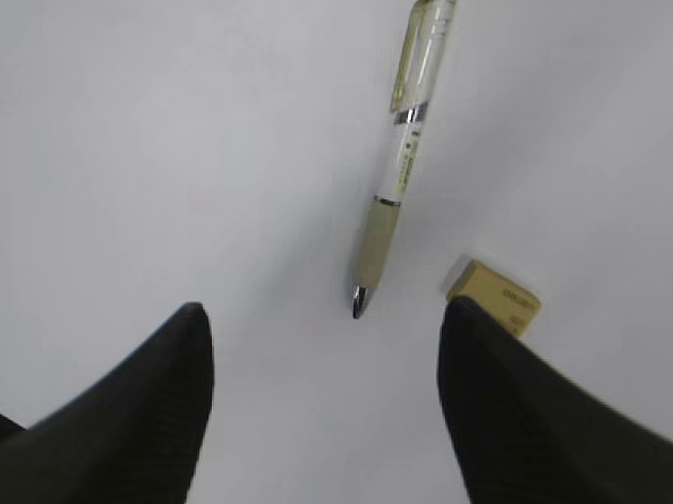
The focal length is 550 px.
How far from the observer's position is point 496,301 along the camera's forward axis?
0.748 ft

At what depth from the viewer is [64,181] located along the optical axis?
0.221 meters

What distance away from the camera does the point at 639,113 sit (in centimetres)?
21.5

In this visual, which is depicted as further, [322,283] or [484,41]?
[322,283]

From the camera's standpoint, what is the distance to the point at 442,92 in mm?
212

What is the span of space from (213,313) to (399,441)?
10.4cm

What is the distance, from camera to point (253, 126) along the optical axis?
0.215 m

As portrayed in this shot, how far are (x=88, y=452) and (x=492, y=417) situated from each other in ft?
0.196

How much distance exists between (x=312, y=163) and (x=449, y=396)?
12.7cm

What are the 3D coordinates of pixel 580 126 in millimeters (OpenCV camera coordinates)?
(95, -49, 216)

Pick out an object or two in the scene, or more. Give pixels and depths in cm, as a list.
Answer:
- slim pen [406, 161]: 21.1 cm
- boxy yellow eraser [493, 296]: 22.8 cm

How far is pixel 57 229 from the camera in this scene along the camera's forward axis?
22.7cm

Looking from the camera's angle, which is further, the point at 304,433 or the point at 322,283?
the point at 304,433

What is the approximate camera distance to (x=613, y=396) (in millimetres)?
255

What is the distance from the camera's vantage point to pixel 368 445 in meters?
0.262

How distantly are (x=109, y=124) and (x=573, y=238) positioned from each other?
19.2 centimetres

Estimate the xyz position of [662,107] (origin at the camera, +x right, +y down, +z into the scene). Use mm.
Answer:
(126, -56, 214)
